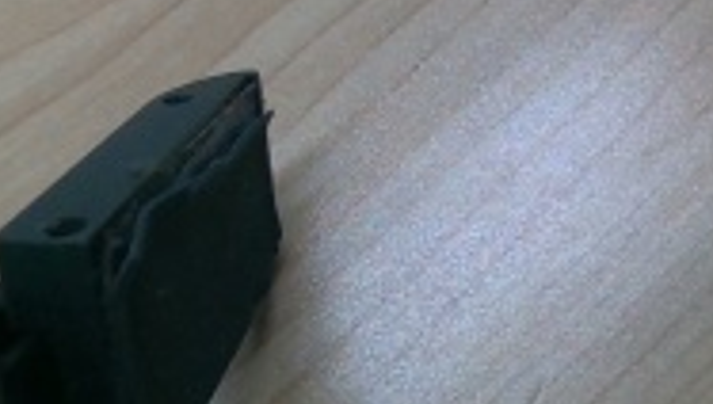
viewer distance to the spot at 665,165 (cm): 10.3
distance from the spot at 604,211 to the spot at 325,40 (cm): 4.6
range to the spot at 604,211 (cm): 10.2
